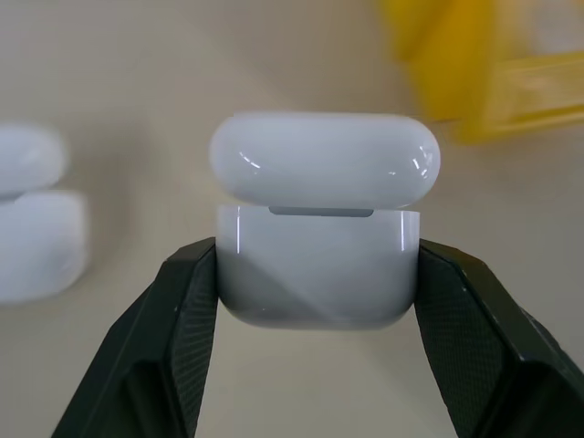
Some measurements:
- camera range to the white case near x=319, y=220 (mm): 84
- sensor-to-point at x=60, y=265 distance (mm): 146
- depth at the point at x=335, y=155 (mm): 79
